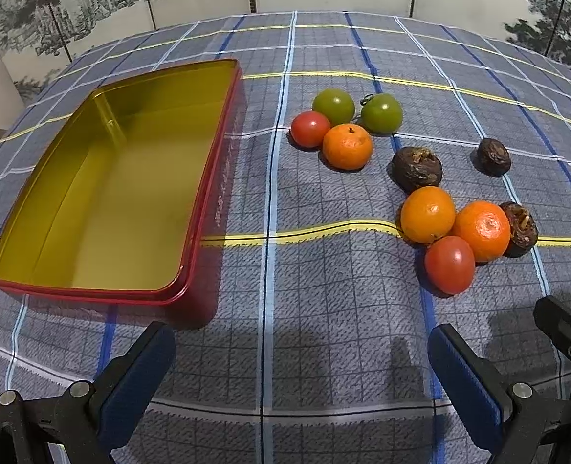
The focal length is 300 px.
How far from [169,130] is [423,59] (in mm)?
350

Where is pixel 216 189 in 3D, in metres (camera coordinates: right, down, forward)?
(-0.041, -0.025, 0.175)

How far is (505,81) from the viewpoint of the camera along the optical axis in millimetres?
323

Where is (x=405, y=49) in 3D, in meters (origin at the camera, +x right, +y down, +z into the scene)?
(0.177, -0.278, 0.367)

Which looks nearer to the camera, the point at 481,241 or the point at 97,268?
the point at 481,241

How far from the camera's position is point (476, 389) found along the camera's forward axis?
0.06m

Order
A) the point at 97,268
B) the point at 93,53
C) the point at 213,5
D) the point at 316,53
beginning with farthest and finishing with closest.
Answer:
1. the point at 213,5
2. the point at 93,53
3. the point at 316,53
4. the point at 97,268

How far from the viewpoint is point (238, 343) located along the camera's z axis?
0.513 ft

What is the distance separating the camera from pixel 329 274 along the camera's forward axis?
16.9 centimetres

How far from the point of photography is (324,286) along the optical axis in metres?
0.17

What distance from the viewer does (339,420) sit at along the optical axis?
4.93 inches

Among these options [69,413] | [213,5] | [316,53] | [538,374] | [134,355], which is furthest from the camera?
[213,5]

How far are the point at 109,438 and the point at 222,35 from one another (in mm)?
548

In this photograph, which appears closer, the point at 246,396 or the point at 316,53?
the point at 246,396

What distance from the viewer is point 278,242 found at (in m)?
0.19

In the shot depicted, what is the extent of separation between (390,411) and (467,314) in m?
0.08

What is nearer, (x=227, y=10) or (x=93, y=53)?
(x=93, y=53)

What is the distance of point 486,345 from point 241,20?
2.053 feet

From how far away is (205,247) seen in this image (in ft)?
0.50

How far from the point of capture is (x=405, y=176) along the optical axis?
196 millimetres

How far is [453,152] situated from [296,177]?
14.5 cm

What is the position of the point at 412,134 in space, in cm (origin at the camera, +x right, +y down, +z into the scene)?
(11.5, -8.9, 24.6)

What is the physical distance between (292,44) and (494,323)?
42.3 centimetres
